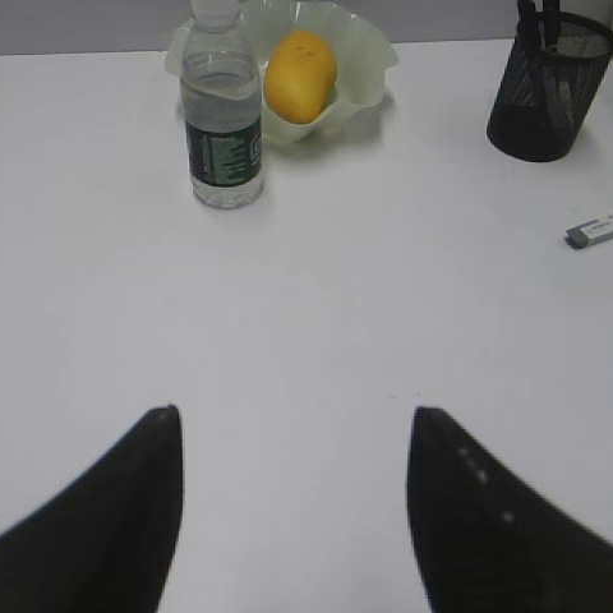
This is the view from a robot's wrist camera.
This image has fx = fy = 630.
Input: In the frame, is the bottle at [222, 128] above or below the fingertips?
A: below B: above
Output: B
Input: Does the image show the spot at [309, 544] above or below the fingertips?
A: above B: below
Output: B
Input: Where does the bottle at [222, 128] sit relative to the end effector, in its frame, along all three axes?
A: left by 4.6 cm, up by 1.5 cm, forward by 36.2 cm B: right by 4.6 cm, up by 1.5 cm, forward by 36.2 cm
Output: A
